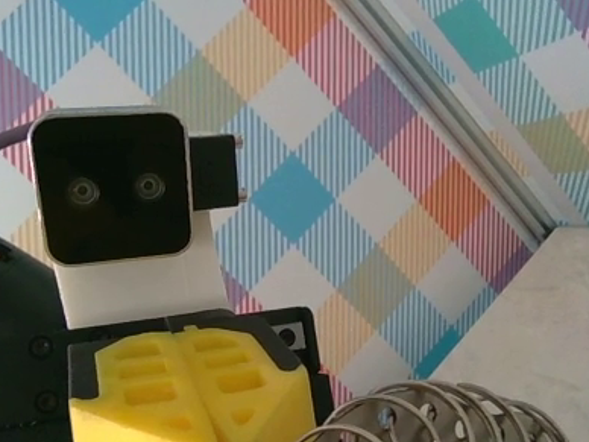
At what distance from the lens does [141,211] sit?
0.559ft

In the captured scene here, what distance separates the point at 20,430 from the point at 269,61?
2.294 ft

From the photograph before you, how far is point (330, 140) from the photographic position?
82.5cm

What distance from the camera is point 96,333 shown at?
17.2 cm

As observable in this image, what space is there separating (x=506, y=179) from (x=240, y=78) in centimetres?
40.8

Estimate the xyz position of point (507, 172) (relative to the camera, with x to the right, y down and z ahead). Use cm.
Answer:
(30.8, -6.9, 87.9)

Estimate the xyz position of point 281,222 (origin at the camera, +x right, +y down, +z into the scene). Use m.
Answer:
(-0.018, 0.003, 0.803)

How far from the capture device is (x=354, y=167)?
83.6cm

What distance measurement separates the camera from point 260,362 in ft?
0.446

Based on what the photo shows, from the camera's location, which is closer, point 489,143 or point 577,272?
point 577,272

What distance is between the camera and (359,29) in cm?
83.4

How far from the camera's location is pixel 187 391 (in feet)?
0.391

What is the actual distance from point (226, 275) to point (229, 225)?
66 mm

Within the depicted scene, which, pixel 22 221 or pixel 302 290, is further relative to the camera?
pixel 302 290

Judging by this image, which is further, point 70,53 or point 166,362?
point 70,53

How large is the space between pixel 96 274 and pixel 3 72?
63.1 centimetres

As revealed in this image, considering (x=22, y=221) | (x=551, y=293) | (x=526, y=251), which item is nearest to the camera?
(x=22, y=221)

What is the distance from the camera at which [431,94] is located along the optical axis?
0.848 metres

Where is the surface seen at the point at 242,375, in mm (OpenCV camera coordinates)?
(-12, 34, 129)

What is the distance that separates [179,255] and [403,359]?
73.3 centimetres

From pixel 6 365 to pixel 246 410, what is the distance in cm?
8.1

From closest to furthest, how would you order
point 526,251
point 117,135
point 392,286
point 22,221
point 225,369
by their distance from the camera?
point 225,369 < point 117,135 < point 22,221 < point 392,286 < point 526,251

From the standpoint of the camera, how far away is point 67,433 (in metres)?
0.159
